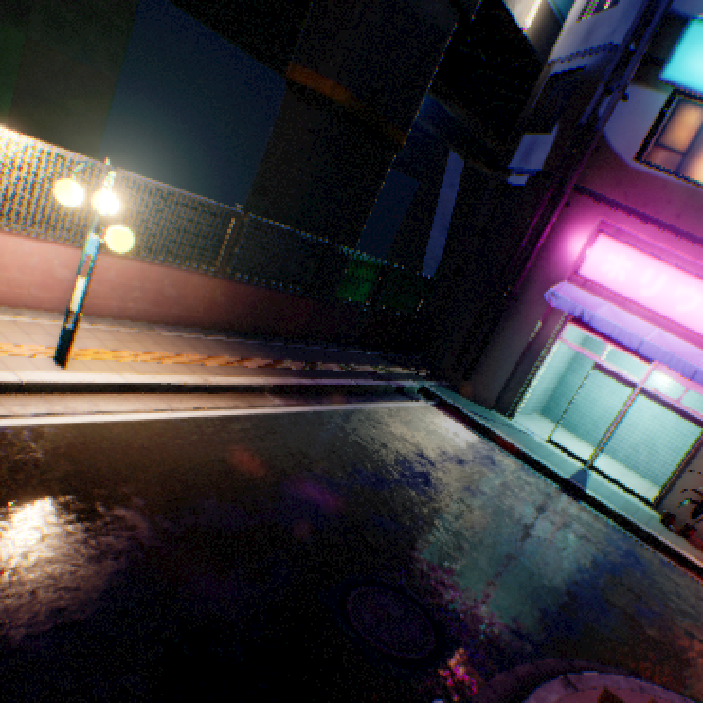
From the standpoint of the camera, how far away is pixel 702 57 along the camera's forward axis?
45.4ft

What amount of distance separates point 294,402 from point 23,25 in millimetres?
16222

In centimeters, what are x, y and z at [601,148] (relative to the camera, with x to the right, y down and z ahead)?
(599, -464, 1499)

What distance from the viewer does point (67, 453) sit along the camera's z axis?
21.6ft

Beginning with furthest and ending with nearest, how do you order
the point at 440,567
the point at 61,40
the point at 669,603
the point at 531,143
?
the point at 61,40 → the point at 531,143 → the point at 669,603 → the point at 440,567

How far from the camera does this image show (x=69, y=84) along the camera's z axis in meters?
21.9

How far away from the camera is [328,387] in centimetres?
1208

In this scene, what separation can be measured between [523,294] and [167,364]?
9.72 m

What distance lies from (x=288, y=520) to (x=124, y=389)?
2.96 m

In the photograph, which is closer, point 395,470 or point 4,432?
point 4,432

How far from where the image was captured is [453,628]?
635 cm

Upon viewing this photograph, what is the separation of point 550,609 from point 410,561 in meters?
2.17

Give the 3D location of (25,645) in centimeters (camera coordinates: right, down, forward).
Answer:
(-228, 209, 415)

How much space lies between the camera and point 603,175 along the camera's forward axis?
14.9 meters

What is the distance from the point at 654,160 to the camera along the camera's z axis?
48.8 feet

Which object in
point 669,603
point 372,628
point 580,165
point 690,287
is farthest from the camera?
point 580,165

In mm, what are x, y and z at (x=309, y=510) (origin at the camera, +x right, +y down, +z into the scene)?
(-517, 2071, 7524)

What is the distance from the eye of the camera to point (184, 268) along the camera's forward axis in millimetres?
10701

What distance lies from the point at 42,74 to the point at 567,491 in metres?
20.0

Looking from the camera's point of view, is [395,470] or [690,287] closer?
[395,470]

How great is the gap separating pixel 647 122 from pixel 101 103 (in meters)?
17.5

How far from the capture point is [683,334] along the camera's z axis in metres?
14.1

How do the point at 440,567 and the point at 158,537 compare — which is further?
the point at 440,567
